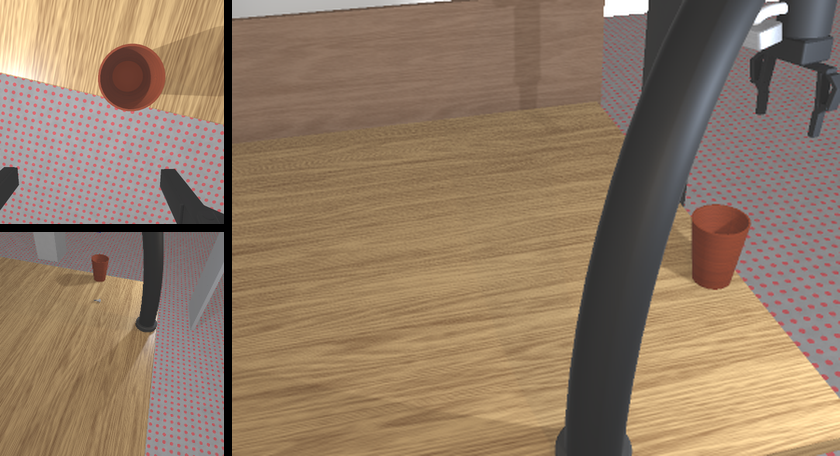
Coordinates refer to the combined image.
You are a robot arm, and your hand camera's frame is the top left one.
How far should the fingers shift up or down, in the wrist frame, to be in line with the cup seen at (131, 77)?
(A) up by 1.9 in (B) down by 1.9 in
(A)
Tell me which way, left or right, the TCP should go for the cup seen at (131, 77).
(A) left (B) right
(B)
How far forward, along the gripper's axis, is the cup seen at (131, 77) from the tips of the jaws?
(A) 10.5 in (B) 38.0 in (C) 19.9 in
(A)
